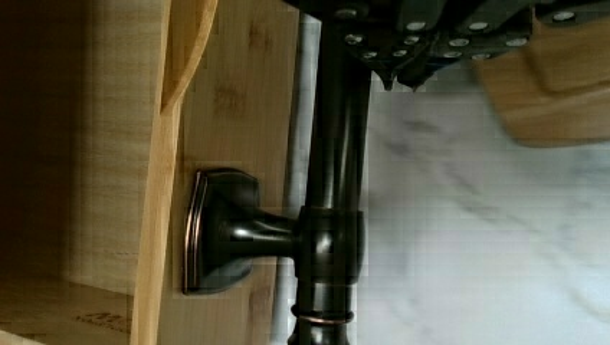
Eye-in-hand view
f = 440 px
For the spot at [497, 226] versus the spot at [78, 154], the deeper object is the spot at [78, 154].
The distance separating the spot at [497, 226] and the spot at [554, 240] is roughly 2.5 cm.
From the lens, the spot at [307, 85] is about 25.9 cm away.
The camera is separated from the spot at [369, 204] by 24.4 cm.
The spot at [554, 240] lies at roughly 20.8 cm from the camera.
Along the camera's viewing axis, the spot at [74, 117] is 30.2 cm out.
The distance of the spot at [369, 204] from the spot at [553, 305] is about 9.9 cm.
